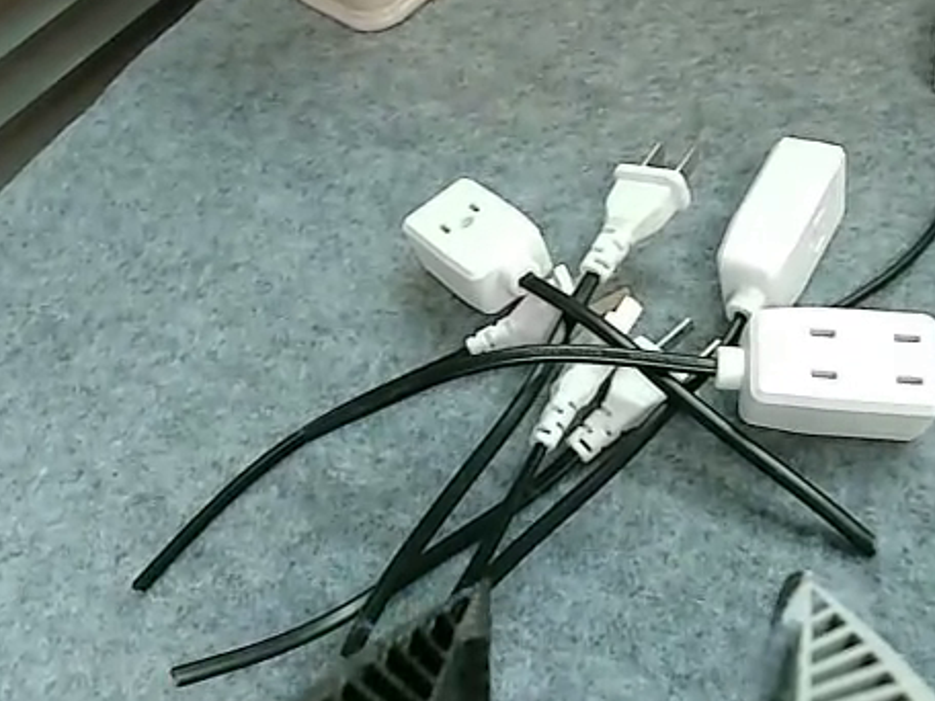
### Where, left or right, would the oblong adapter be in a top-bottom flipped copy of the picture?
Right.

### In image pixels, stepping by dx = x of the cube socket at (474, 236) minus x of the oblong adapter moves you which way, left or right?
Left.

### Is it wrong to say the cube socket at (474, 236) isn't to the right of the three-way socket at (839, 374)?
No.

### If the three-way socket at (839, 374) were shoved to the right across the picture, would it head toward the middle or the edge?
The edge.

